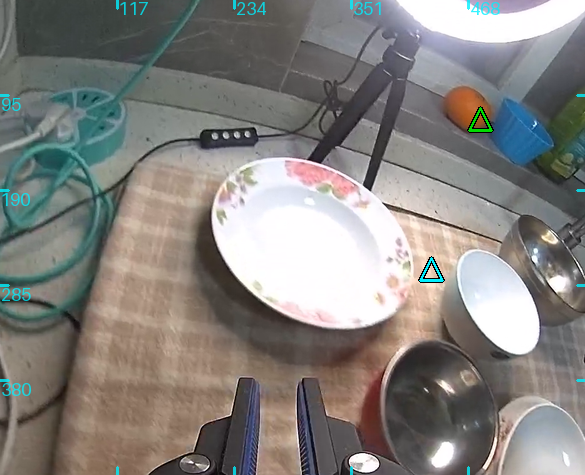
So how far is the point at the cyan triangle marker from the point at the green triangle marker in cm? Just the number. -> 27.4
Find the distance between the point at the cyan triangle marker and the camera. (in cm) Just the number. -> 39.1
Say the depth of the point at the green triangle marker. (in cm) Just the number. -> 50.4
